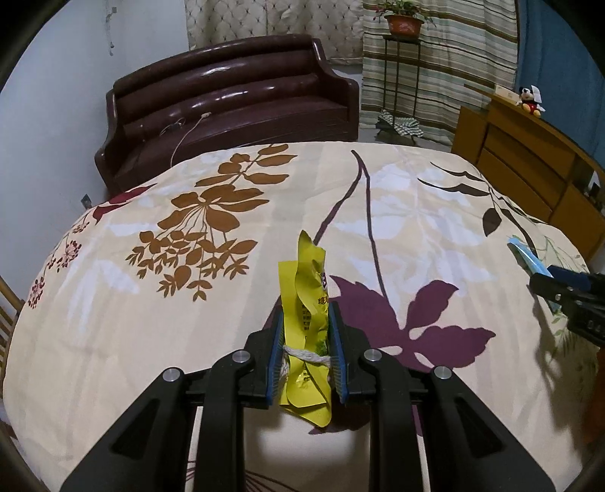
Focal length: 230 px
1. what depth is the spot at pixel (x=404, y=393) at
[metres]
0.06 m
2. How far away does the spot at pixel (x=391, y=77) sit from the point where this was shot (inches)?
56 in
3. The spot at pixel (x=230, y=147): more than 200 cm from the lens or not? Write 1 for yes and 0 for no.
0
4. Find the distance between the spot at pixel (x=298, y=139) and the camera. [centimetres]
146 cm
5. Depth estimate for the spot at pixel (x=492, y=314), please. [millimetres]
124 mm
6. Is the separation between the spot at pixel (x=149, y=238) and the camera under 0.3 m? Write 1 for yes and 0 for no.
1
